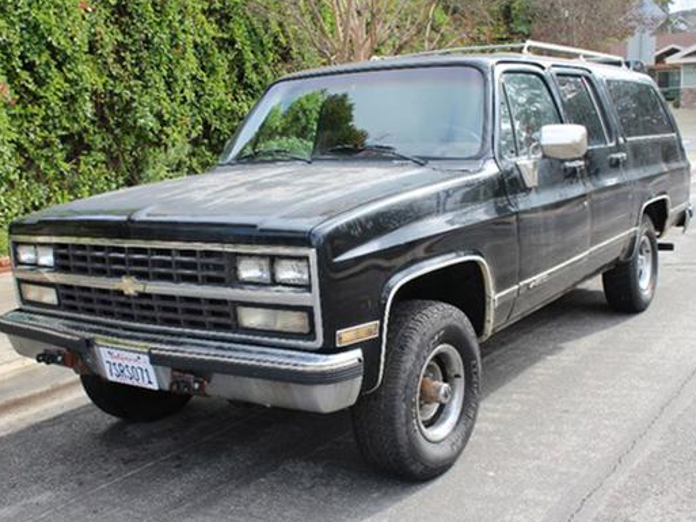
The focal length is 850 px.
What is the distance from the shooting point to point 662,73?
54.5 meters

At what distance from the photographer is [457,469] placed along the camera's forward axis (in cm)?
404

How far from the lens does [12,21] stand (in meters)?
9.04

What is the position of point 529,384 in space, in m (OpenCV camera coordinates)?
(1.12, 0.76, 5.20)

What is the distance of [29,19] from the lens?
9.19 m

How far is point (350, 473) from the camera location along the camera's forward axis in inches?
159

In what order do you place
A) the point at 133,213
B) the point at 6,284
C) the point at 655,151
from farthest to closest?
the point at 6,284 > the point at 655,151 > the point at 133,213

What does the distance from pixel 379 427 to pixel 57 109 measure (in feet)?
23.7

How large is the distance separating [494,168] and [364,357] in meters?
1.49

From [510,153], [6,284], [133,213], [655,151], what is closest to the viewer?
[133,213]

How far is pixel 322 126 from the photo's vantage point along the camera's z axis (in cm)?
495

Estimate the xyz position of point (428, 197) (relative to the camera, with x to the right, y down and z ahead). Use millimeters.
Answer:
(364, -290, 3858)

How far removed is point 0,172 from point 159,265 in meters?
5.98

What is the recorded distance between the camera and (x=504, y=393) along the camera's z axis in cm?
505

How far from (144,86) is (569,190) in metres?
7.05

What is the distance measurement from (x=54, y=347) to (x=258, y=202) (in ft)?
4.06

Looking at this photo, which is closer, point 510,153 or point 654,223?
point 510,153

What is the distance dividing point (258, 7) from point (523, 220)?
910 centimetres

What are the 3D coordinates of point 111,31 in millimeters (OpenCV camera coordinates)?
(-2854, -2772, 10348)

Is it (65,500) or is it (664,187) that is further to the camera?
(664,187)

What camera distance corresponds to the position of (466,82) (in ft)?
15.3

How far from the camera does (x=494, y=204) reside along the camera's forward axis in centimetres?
434

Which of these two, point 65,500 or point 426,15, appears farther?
point 426,15
